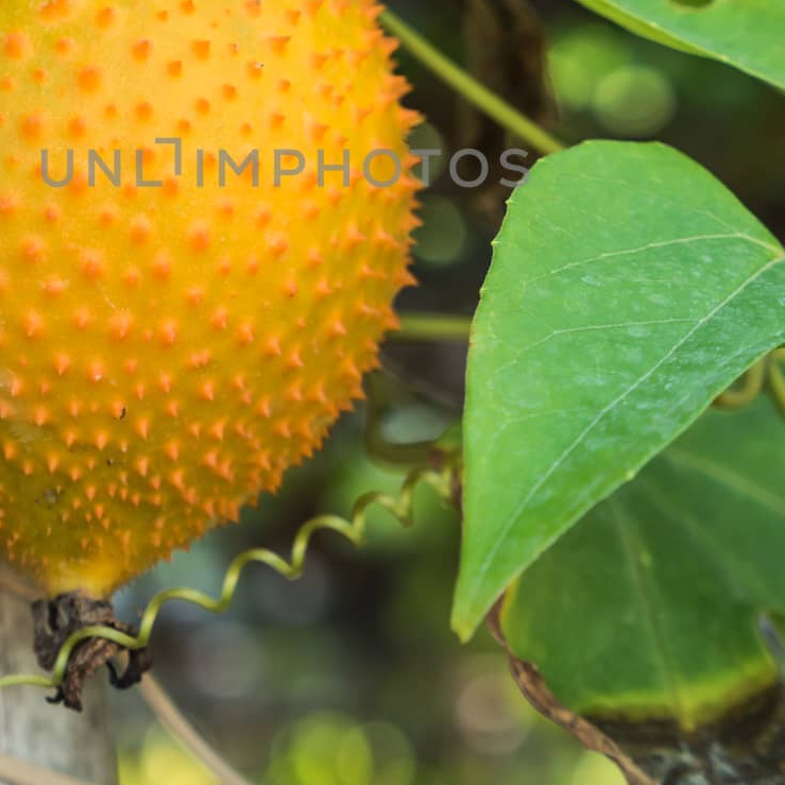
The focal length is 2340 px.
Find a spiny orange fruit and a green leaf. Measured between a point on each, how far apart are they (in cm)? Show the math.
Spiny orange fruit: pixel (88, 272), depth ≈ 35.2 cm
Green leaf: pixel (601, 343), depth ≈ 32.1 cm
Offset in the image plane ≈ 7.3 cm
Depth offset = 35.2 - 32.1 = 3.1 cm
Distance = √(offset in the image plane² + depth offset²) = √(7.3² + 3.1²) = 7.9 cm
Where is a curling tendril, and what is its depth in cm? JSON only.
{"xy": [137, 641], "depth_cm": 38.0}
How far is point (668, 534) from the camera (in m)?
0.457
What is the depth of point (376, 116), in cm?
38.3
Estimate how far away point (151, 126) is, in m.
0.354
